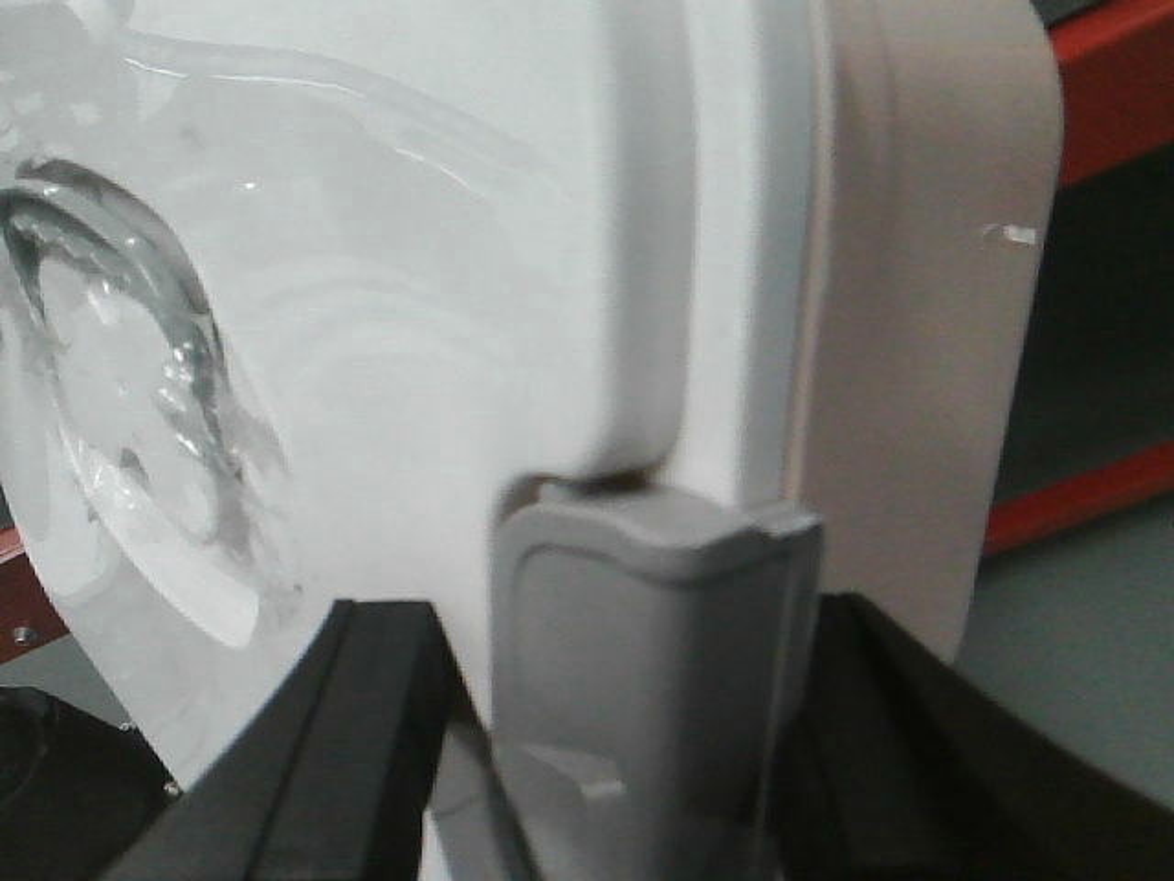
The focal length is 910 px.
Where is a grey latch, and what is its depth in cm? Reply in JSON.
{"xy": [653, 610], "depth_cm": 8.0}
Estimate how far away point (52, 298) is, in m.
0.192
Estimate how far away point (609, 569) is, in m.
0.084
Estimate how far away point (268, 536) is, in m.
0.167
